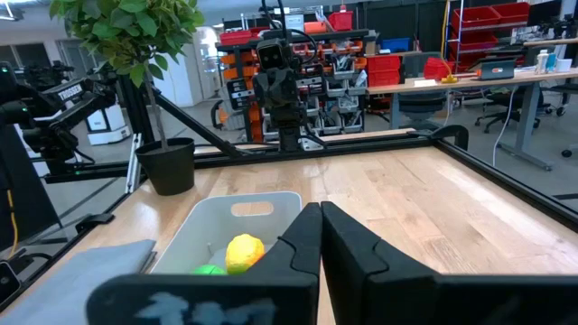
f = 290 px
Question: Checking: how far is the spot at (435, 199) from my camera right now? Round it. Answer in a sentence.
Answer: The estimated depth of the spot at (435, 199) from the camera is 19 inches.

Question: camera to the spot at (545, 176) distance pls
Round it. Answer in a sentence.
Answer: From the viewpoint of this photo, the spot at (545, 176) is 95 inches away.

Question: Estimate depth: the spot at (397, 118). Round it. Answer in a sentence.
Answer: Judging by eye, the spot at (397, 118) is 115 inches from the camera.

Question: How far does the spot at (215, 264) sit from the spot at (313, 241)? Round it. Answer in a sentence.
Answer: Measured point to point, the spot at (313, 241) and the spot at (215, 264) are 14 inches apart.

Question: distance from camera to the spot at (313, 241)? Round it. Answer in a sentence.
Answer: The distance from the camera to the spot at (313, 241) is 3 inches.

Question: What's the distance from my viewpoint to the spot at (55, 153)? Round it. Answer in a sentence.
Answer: The z-distance from the camera to the spot at (55, 153) is 28 inches.

